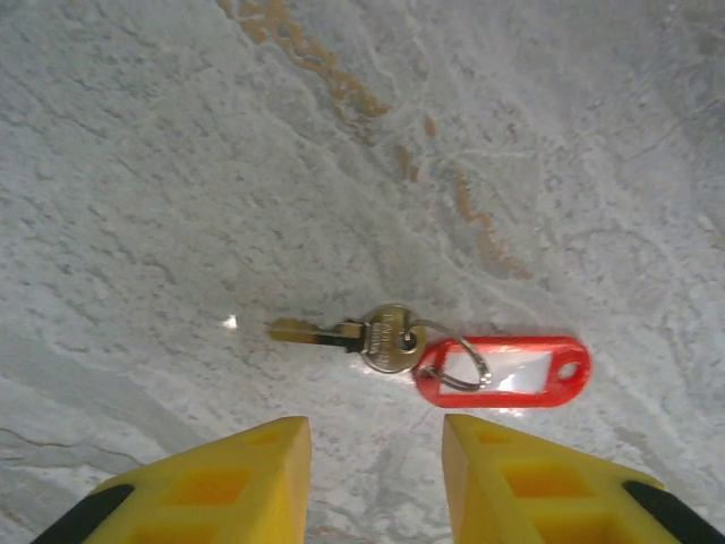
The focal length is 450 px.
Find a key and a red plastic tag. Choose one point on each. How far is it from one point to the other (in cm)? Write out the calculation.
Key: pixel (389, 345), depth ≈ 11.3 cm
Red plastic tag: pixel (564, 379), depth ≈ 12.2 cm
Difference across the image ≈ 5.0 cm
Depth difference = 12.2 − 11.3 = 0.9 cm
Straight-line distance = √(difference across the image² + depth difference²) = √(5.0² + 0.9²) = 5.1 cm
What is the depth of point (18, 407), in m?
0.111
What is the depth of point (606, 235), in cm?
11.2
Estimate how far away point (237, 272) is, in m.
0.106
